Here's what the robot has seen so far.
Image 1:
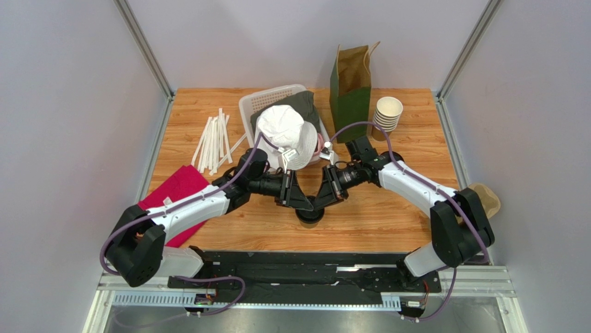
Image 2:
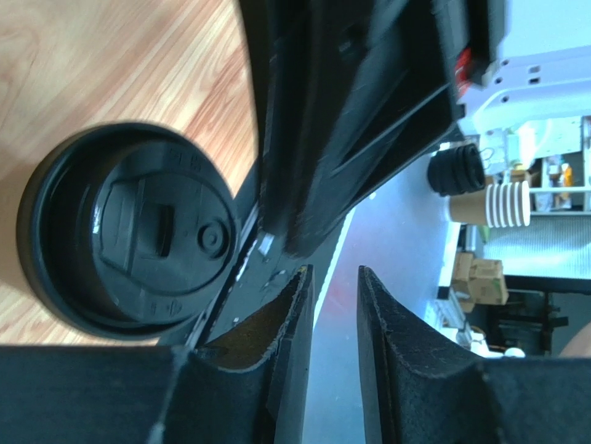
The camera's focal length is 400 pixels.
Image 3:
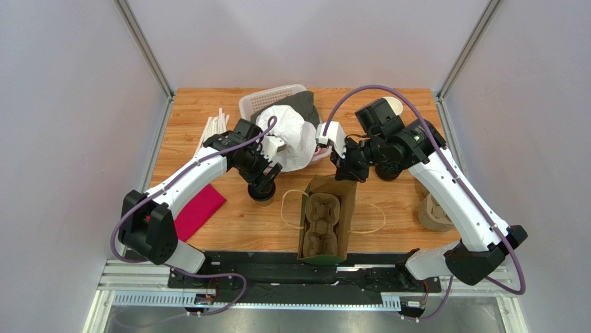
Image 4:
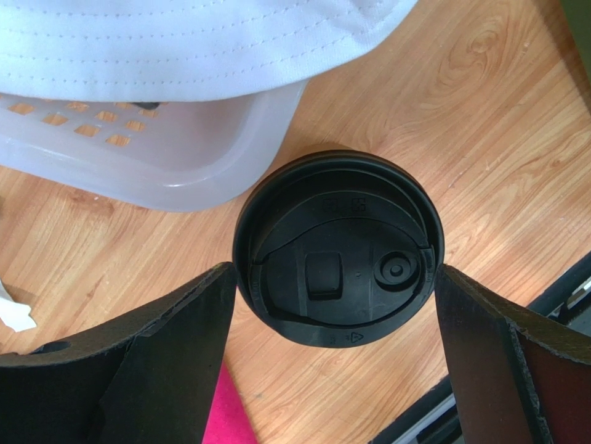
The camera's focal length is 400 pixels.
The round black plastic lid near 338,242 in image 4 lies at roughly 14.9 cm from the camera.
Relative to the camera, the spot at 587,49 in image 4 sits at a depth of 19.6 cm.
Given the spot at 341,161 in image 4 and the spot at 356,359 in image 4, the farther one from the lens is the spot at 356,359 in image 4.
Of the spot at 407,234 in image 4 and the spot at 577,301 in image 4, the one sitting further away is the spot at 577,301 in image 4.
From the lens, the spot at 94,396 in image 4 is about 6.7 cm away.
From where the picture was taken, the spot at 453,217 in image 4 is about 25.7 cm away.
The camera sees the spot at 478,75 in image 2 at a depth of 13.5 cm.
